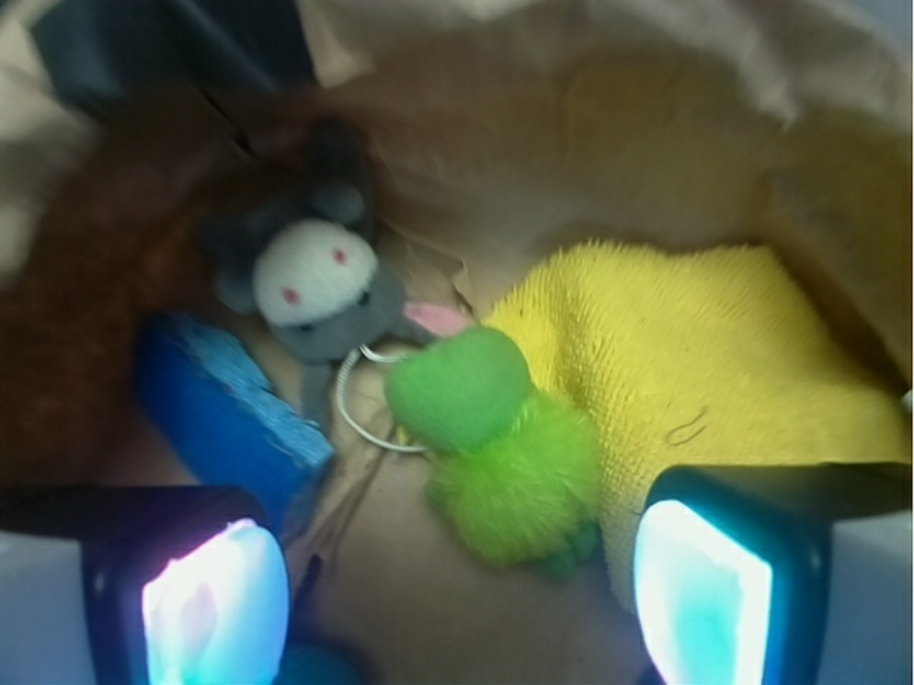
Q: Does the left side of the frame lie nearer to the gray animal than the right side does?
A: yes
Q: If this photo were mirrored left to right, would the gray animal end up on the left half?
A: no
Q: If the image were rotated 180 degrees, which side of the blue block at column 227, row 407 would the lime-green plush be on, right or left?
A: left
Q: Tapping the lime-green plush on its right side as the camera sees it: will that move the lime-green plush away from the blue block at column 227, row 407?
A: no
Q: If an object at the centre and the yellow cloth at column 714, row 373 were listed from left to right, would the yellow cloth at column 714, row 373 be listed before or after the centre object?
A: after
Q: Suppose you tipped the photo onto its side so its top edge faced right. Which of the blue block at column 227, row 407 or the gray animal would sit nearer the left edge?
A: the blue block
